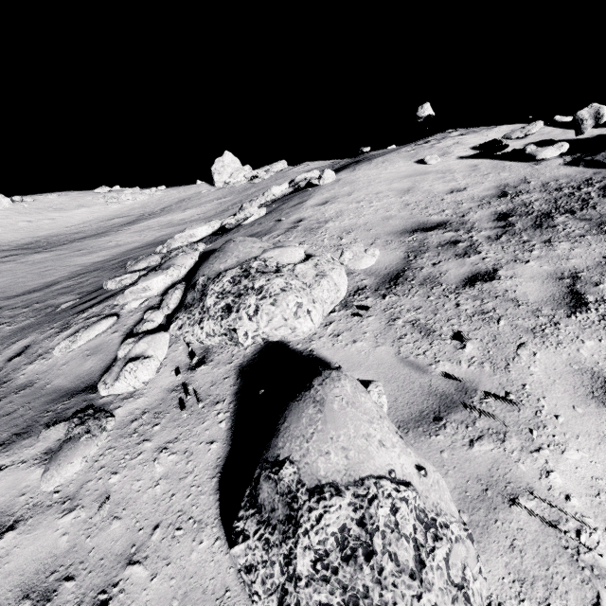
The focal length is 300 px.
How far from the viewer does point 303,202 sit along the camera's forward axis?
8820 mm

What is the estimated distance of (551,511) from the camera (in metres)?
1.88

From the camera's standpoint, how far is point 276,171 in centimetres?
2709

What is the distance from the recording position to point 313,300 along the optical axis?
3.24m

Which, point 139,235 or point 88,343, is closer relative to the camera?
point 88,343

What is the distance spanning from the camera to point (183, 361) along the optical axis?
4.02m

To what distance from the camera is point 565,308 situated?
3385 millimetres

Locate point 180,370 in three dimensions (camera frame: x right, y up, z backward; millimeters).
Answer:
(-1577, -871, -3896)

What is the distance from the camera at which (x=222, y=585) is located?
6.20 feet

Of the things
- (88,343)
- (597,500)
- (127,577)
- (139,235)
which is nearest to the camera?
(597,500)

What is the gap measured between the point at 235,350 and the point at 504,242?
457 centimetres

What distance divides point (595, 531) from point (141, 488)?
3.21 metres

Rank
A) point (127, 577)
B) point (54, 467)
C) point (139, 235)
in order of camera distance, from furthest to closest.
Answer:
point (139, 235), point (54, 467), point (127, 577)

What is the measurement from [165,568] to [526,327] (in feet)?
12.7

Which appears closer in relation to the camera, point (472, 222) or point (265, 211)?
point (472, 222)

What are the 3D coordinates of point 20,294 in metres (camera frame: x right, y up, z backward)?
(-9.69, 0.31, -10.38)

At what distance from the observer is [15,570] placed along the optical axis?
2.22 meters

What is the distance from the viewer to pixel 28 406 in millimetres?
4031

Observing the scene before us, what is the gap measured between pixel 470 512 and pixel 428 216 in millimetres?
5609

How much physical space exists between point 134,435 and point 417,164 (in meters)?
11.1

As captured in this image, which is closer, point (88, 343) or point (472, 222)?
point (88, 343)

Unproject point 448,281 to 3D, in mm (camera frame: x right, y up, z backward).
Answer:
(2072, 304, -4320)

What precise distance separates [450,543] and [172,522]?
1931 millimetres
